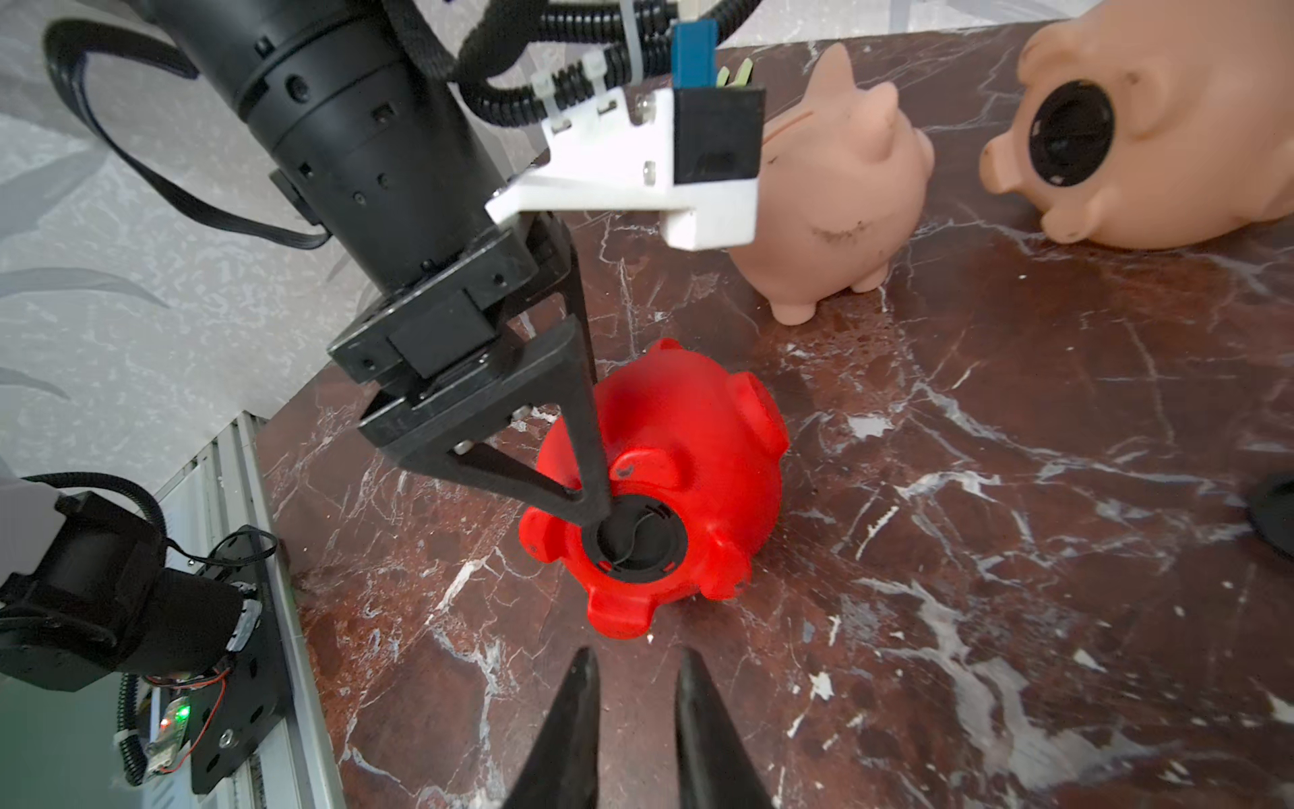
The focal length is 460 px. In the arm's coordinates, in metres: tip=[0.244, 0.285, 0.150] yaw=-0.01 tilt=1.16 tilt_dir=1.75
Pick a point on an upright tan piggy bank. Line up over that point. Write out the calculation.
Upright tan piggy bank: pixel (840, 189)
Going straight down, the gripper lands at: (764, 728)
Gap right in the image: about 0.090 m
Gap up in the image: about 0.209 m
Image right, in the arm's axes = (cos(yaw), sin(yaw)) = (cos(-0.01), sin(-0.01)) = (1.000, -0.010)
Image up, in the arm's axes = (-sin(yaw), cos(yaw)) = (0.010, 1.000)
Move = gap right * image right + gap up * image up = 0.090 * (1.000, -0.010) + 0.209 * (0.010, 1.000) = (0.092, 0.208) m
Goal = tip + move = (0.244, 0.285) + (0.092, 0.208) = (0.336, 0.493) m
Distance to move = sqrt(0.092^2 + 0.208^2) = 0.227 m
Lined up before moving (within 0.02 m)? 0.227 >= 0.02, so no
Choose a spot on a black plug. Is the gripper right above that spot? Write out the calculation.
Black plug: pixel (641, 543)
Going straight down, the gripper lands at: (764, 728)
Gap right in the image: about -0.029 m
Gap up in the image: about 0.057 m
Image right, in the arm's axes = (cos(yaw), sin(yaw)) = (cos(-0.01), sin(-0.01)) = (1.000, -0.010)
Image up, in the arm's axes = (-sin(yaw), cos(yaw)) = (0.010, 1.000)
Move = gap right * image right + gap up * image up = -0.029 * (1.000, -0.010) + 0.057 * (0.010, 1.000) = (-0.028, 0.057) m
Goal = tip + move = (0.244, 0.285) + (-0.028, 0.057) = (0.216, 0.342) m
Distance to move = sqrt((-0.028)^2 + 0.057^2) = 0.064 m
Lined up (within 0.02 m)? 0.064 >= 0.02, so no
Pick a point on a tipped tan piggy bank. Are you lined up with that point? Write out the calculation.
Tipped tan piggy bank: pixel (1154, 140)
Going straight down, the gripper lands at: (764, 728)
Gap right in the image: about 0.206 m
Gap up in the image: about 0.182 m
Image right, in the arm's axes = (cos(yaw), sin(yaw)) = (cos(-0.01), sin(-0.01)) = (1.000, -0.010)
Image up, in the arm's axes = (-sin(yaw), cos(yaw)) = (0.010, 1.000)
Move = gap right * image right + gap up * image up = 0.206 * (1.000, -0.010) + 0.182 * (0.010, 1.000) = (0.208, 0.180) m
Goal = tip + move = (0.244, 0.285) + (0.208, 0.180) = (0.452, 0.465) m
Distance to move = sqrt(0.208^2 + 0.180^2) = 0.275 m
Lined up (within 0.02 m)? 0.275 >= 0.02, so no
